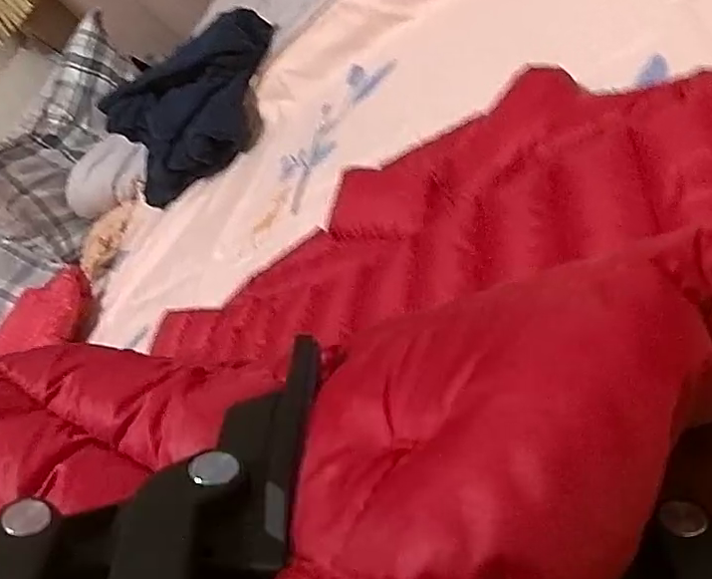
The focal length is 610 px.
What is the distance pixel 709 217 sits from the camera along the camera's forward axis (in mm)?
157

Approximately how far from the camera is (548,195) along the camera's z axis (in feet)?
0.720

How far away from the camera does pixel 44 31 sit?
1678 mm

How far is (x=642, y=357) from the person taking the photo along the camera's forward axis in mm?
68

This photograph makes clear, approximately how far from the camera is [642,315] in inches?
2.81

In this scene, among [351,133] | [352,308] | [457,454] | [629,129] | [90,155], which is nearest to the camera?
[457,454]

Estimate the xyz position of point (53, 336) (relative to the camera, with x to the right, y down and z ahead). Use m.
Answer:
(-0.424, 0.077, 0.790)

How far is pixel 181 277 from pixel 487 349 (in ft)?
2.147

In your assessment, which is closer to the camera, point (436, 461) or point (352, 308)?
point (436, 461)

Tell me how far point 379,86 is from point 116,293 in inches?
20.40

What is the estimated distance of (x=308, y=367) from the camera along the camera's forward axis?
0.103 meters

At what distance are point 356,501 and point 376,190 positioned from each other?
0.346 m

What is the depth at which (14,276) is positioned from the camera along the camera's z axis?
1.050m

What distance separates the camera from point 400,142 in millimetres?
488

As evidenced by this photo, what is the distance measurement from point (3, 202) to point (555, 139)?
113.4 centimetres

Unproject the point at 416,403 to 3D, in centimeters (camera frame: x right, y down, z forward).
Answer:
(0.8, 1.5, 7.9)

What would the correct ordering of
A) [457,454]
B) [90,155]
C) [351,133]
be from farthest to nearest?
1. [90,155]
2. [351,133]
3. [457,454]

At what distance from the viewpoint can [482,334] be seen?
79 millimetres

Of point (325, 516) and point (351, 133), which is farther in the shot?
point (351, 133)

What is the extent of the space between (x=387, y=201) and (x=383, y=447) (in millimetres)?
321

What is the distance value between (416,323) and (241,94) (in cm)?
77.4

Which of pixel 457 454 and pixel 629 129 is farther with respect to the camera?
pixel 629 129

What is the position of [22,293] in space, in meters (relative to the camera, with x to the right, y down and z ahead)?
(-0.587, 0.024, 0.971)
